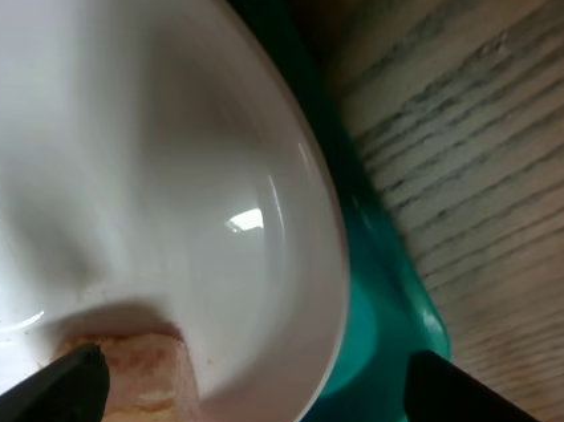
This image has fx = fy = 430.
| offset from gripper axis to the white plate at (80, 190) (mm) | left by 39, up by 35 |
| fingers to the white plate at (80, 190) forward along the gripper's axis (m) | 0.017 |
